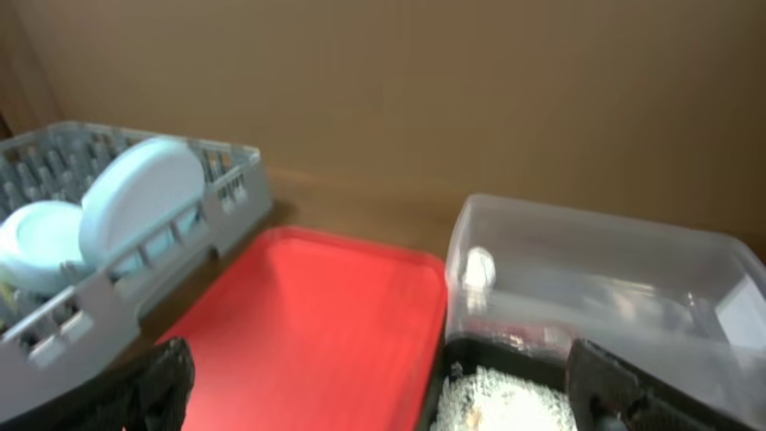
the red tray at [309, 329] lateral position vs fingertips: 9 centimetres to the left
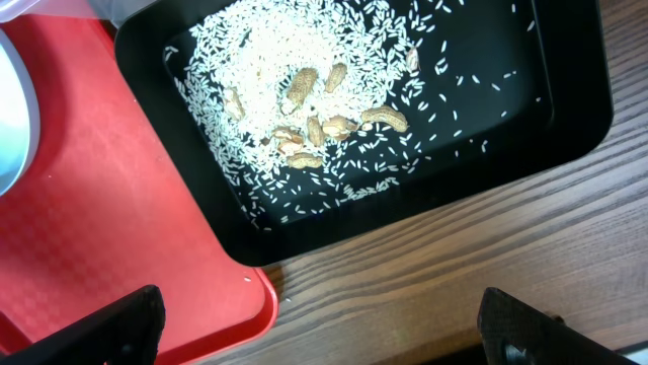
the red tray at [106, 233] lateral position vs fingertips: 19 centimetres to the left
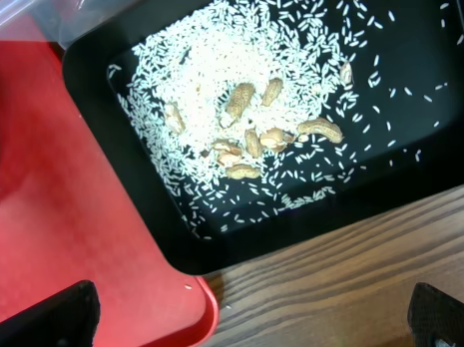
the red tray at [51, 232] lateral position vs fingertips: 19 centimetres to the left
